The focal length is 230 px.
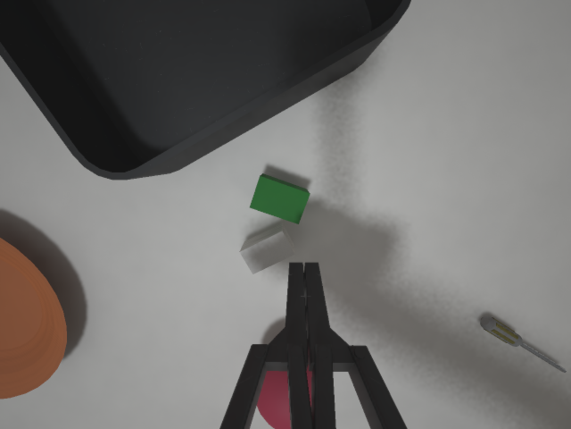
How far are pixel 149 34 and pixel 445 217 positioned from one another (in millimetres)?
280

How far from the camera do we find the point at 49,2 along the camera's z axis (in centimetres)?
16.6

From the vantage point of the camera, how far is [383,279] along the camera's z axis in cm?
22.4

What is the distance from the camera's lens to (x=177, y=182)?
0.200 metres

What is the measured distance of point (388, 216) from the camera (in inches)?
8.23

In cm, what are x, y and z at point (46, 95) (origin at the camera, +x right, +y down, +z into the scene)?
(-14.1, -7.0, 13.8)

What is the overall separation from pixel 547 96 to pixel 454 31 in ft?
0.305

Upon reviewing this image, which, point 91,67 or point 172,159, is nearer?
point 172,159

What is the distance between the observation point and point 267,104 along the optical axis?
0.458 ft

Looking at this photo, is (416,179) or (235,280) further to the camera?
(235,280)

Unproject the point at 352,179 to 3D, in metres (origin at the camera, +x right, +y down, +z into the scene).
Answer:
(0.058, -0.030, 0.201)

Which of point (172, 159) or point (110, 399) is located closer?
point (172, 159)

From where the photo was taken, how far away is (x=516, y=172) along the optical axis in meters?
0.201

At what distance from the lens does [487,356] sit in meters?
0.246

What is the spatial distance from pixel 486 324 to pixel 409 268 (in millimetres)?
93

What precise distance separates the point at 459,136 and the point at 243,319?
25.4 cm

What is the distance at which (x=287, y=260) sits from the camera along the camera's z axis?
0.218 meters
